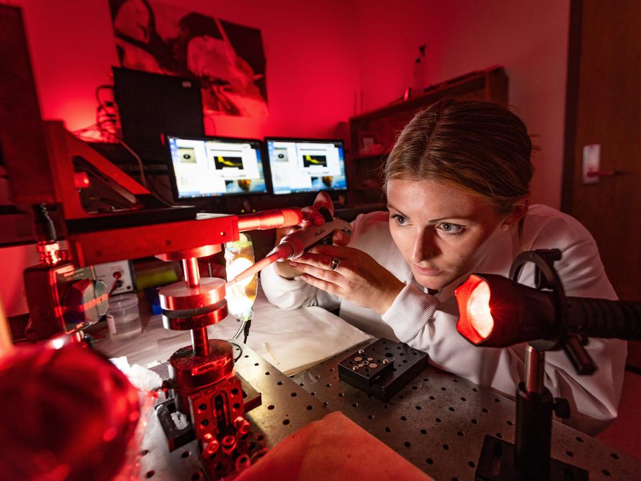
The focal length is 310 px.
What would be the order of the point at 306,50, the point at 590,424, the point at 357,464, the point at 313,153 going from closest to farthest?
1. the point at 357,464
2. the point at 590,424
3. the point at 313,153
4. the point at 306,50

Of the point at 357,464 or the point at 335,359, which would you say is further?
the point at 335,359

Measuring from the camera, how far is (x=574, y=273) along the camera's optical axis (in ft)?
2.62

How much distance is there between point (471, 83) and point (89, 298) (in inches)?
85.2

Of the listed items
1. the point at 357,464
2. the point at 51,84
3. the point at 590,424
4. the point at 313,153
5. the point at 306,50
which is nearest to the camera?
the point at 357,464

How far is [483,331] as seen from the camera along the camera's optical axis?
30 cm

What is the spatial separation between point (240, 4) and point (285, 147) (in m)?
1.04

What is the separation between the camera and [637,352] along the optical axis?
1719mm

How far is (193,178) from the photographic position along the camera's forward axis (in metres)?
1.60

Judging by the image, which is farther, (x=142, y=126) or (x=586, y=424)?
(x=142, y=126)

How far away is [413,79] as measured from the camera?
245 cm

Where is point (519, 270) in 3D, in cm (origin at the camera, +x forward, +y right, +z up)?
(35, 23, -3)

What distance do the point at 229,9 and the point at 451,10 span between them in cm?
151

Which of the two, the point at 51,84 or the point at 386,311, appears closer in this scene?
the point at 386,311

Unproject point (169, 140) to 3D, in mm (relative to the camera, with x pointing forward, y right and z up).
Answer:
(1506, -752, 501)

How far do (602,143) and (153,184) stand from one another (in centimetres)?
245

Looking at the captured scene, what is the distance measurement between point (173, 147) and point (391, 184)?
3.96ft

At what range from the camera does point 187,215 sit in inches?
14.4

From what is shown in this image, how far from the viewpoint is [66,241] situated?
0.30 m

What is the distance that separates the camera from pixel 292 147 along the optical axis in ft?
6.43

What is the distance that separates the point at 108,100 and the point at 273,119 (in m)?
1.03

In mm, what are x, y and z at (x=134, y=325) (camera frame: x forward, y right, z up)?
(943, -582, -264)

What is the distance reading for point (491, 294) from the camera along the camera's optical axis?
293 mm
